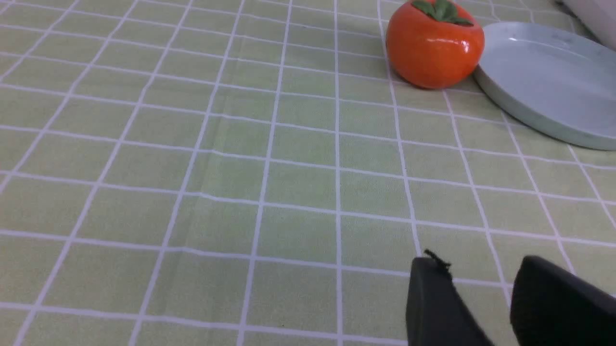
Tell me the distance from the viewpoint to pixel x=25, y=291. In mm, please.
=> Roughly 198 millimeters from the viewpoint.
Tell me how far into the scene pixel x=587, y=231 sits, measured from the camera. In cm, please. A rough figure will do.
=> 28 centimeters.
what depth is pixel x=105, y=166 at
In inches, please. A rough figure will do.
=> 10 inches, roughly.
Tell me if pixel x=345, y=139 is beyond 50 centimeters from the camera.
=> no
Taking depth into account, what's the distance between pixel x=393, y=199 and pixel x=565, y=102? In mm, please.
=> The distance is about 218 millimeters.
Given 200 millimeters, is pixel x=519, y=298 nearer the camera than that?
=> yes
